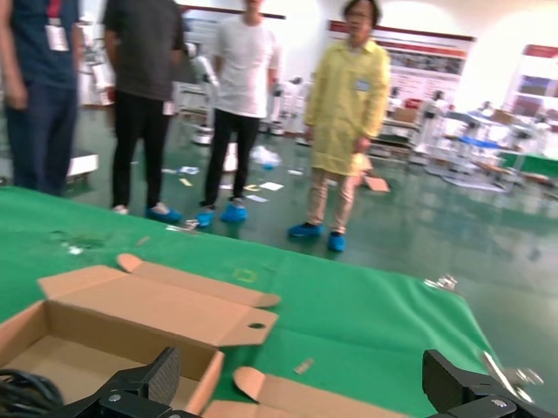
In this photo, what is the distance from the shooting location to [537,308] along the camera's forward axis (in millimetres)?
2146

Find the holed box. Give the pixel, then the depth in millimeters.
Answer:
[131, 305], 467 millimeters

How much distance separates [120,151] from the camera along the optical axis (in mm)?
2159

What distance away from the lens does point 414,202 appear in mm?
4005

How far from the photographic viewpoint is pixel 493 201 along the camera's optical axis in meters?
4.604

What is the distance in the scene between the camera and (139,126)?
2100 millimetres

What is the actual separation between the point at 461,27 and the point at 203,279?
6112mm

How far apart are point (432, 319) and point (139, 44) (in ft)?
6.235

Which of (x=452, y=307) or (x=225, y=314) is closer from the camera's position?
(x=225, y=314)

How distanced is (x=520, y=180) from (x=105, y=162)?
234.57 inches

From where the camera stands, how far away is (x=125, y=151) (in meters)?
2.159

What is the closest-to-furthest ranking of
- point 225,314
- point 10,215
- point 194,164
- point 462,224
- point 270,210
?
point 225,314, point 10,215, point 270,210, point 462,224, point 194,164

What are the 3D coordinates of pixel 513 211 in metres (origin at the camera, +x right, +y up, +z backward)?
(2.979, 0.002, -4.322)

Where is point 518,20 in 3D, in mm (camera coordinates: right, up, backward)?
(3470, 2794, -4937)

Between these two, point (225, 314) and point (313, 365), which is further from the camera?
point (225, 314)

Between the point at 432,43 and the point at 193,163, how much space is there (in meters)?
4.146

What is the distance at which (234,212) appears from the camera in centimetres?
273.0

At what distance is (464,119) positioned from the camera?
517.3 cm
